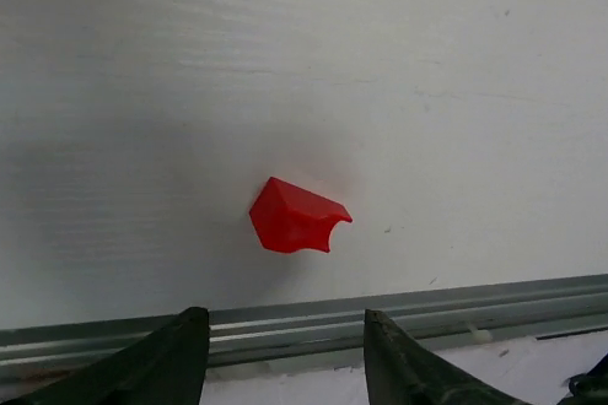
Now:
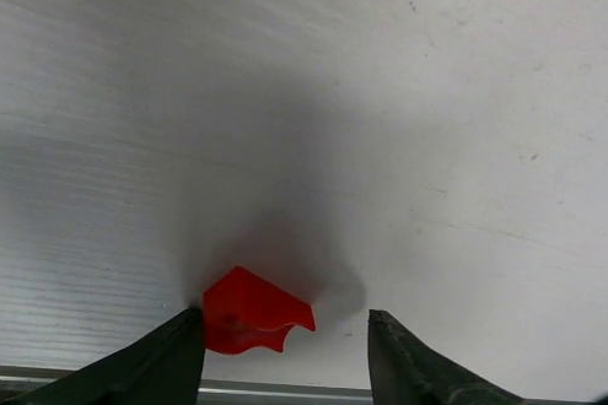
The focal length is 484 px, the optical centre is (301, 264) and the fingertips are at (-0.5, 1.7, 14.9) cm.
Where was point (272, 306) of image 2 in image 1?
[310, 209]
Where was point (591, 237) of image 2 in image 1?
[575, 84]
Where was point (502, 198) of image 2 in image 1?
[490, 59]
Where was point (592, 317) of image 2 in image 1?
[596, 171]
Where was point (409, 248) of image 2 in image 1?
[419, 128]
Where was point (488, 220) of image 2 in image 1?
[483, 84]
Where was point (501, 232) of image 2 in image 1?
[498, 95]
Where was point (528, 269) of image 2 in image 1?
[529, 129]
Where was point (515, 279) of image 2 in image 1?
[519, 142]
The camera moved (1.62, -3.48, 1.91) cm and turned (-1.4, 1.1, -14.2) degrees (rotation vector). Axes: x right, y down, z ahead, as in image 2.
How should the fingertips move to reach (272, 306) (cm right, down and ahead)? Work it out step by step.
Match in image 1: (310, 209)
Lens distortion: small
Without the rotation = (310, 209) rotated by (1.4, -1.1, 14.2) degrees = (316, 200)
Parallax in y = 200 - 306 = -106 px
Pixels from centre = 200 - 264 = -64 px
Depth = (focal length * move down - pixels from centre * move ahead) / parallax = (484 * (-3.48) - (-64) * 1.91) / (-106) = (-1684.32 - (-122.24)) / (-106) = -1562.08 / (-106) = 14.7 cm
Right of the camera = (x - centre x) * depth / focal length = (272 - 301) * 14.7 / 484 = -0.9 cm
Down from the camera = (y - centre y) * depth / focal length = (306 - 264) * 14.7 / 484 = 1.3 cm
Offset = (right, down, depth) - fingertips = (-0.9, 1.3, 14.7) - (-0.5, 1.7, 14.9) = (-0.4, -0.4, -0.2) cm
Between the fingers? yes
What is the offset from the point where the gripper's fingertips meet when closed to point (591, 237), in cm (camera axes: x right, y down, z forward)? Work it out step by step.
Match in image 1: (575, 84)
Lens distortion: small
Without the rotation = (575, 84) rotated by (1.4, -1.1, 14.2) degrees = (602, 144)
Parallax in y = 144 - 237 = -93 px
Pixels from centre = 144 - 264 = -120 px
Depth = (focal length * move down - pixels from centre * move ahead) / parallax = (484 * (-3.48) - (-120) * 1.91) / (-93) = (-1684.32 - (-229.2)) / (-93) = -1455.12 / (-93) = 15.6 cm
Right of the camera ≈ 9.5 cm
Down from the camera ≈ -0.9 cm
Offset = (right, down, depth) - fingertips = (9.5, -0.9, 15.6) - (-0.5, 1.7, 14.9) = (10.0, -2.6, 0.7) cm
Between the fingers? no
